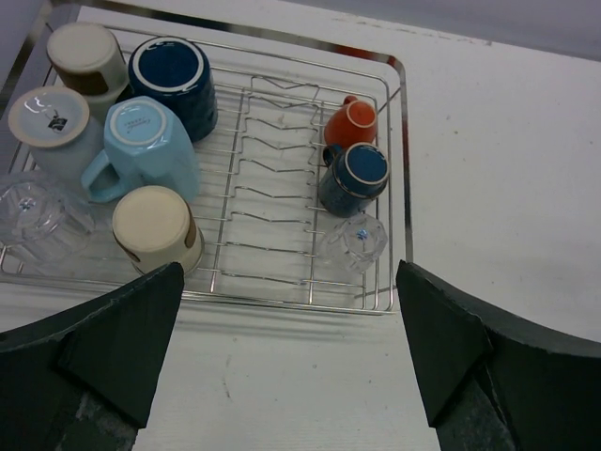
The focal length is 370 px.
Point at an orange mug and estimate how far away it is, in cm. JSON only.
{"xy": [351, 126], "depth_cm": 43.2}
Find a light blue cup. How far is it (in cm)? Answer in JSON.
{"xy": [148, 150], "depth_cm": 31.6}
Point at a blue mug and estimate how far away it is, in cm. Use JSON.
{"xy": [170, 68], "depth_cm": 37.6}
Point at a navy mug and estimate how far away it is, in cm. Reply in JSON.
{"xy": [358, 173], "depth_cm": 37.7}
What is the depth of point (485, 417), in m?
0.078
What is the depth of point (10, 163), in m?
0.426
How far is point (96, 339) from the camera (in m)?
0.089
